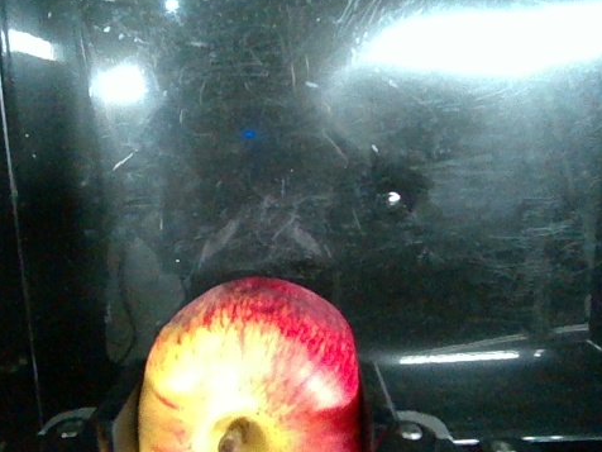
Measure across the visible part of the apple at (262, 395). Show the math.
Physical size ~ 6.1 cm
Endpoints: (141, 395), (359, 395)
Size in pixels = 359 - 141 = 218 px
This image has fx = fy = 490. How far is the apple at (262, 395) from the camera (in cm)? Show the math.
Depth = focal length * physical size / size in pixels = 490 * 6.1 / 218 = 13.7 cm
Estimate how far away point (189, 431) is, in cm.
13.0
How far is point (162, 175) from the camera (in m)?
0.19
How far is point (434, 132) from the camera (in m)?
0.19
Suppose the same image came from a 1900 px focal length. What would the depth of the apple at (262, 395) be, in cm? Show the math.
Depth = focal length * physical size / size in pixels = 1900 * 6.1 / 218 = 53.2 cm
